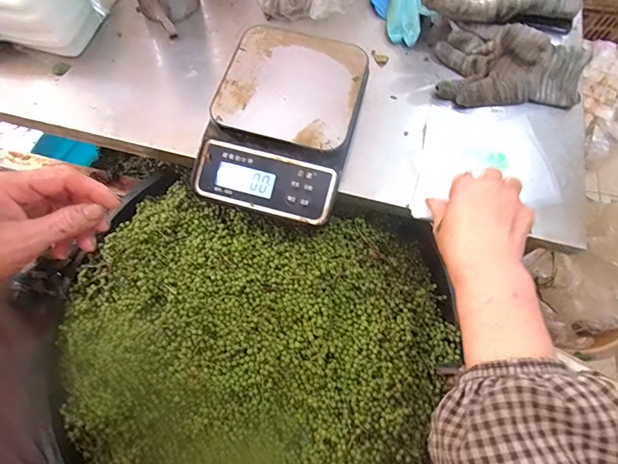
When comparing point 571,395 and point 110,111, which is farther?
point 110,111

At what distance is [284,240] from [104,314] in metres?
0.204

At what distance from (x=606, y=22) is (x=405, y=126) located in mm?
1053

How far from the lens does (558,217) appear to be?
1.334 ft

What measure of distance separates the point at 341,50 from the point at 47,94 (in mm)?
355

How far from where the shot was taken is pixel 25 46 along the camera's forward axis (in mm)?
438

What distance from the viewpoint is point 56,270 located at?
0.396m

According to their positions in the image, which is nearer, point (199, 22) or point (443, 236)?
point (443, 236)

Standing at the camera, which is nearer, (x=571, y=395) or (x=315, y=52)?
(x=571, y=395)

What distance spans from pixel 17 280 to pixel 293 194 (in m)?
0.291

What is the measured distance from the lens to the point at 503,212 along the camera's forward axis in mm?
304

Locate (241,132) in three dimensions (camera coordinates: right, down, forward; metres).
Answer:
(-0.070, -0.102, 0.381)

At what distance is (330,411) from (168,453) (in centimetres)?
15.8

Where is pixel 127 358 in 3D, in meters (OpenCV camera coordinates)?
(-0.179, 0.125, 0.365)

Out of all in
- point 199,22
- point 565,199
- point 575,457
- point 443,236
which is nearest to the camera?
point 575,457

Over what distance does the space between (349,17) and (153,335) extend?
1.531 ft

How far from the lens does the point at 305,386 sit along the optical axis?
35.6 centimetres

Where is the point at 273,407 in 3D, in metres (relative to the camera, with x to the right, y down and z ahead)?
(-0.033, 0.167, 0.354)

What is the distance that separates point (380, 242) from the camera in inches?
17.67

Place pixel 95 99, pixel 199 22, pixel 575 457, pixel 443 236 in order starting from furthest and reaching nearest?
pixel 199 22 > pixel 95 99 > pixel 443 236 > pixel 575 457

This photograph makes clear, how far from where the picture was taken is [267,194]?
1.277 feet

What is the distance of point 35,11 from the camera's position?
1.356 feet

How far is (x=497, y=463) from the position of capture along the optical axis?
0.195m
